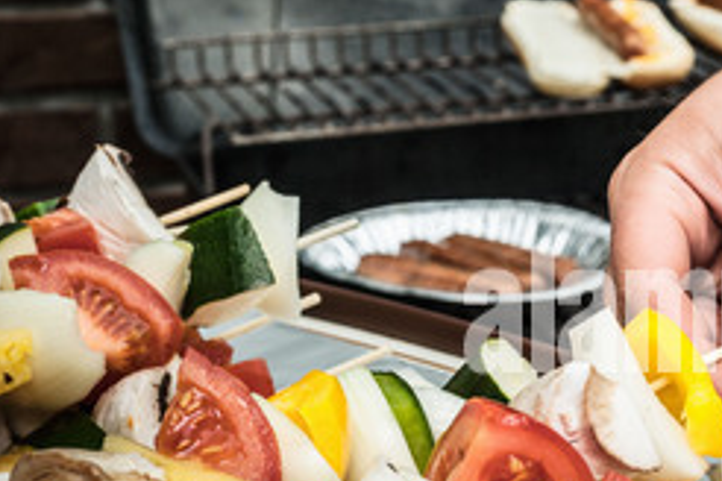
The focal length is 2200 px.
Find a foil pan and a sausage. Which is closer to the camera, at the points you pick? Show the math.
Foil pan: pixel (465, 221), depth ≈ 160.1 cm
Sausage: pixel (412, 271), depth ≈ 143.5 cm
Depths: 143.5 < 160.1
Closer: sausage
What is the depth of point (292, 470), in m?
0.883
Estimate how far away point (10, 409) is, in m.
0.915
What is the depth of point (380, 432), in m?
0.913
